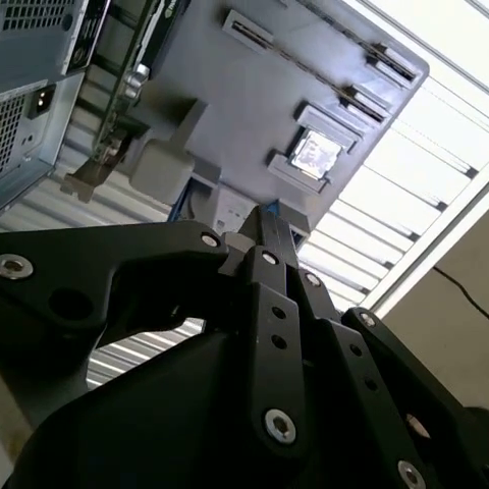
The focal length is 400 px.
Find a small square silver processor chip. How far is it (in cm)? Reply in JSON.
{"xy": [317, 153], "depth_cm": 34.1}
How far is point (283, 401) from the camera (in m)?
0.07
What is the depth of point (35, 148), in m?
0.34
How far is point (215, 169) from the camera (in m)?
0.35
